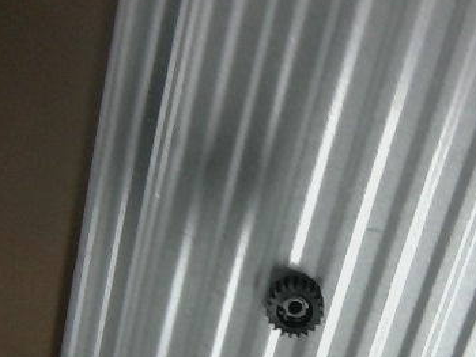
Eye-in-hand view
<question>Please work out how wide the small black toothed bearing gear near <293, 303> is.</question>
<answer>2.5 centimetres</answer>
